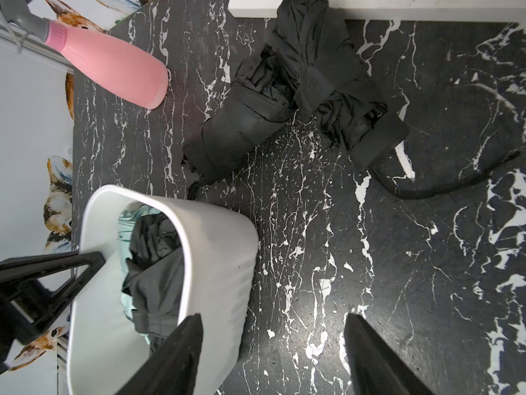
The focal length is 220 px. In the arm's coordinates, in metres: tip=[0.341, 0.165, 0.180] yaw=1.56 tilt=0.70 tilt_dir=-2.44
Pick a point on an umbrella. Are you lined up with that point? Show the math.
Umbrella: at (258, 106)
Where the gripper would land, going straight down: (350, 256)
Error right in the image ~ -0.083 m
Error up in the image ~ 0.151 m
Image right, in the arm's axes = (cos(yaw), sin(yaw)) = (cos(1.56), sin(1.56)) = (0.011, 1.000)
Image up, in the arm's axes = (-sin(yaw), cos(yaw)) = (-1.000, 0.011)
Move = error right * image right + error up * image up = -0.083 * (0.011, 1.000) + 0.151 * (-1.000, 0.011) = (-0.152, -0.081) m
New position = tip + move = (0.341, 0.165) + (-0.152, -0.081) = (0.189, 0.084) m
Distance to move = sqrt((-0.152)**2 + (-0.081)**2) = 0.172 m
Lined up (within 0.02 m)? 0.172 >= 0.02, so no
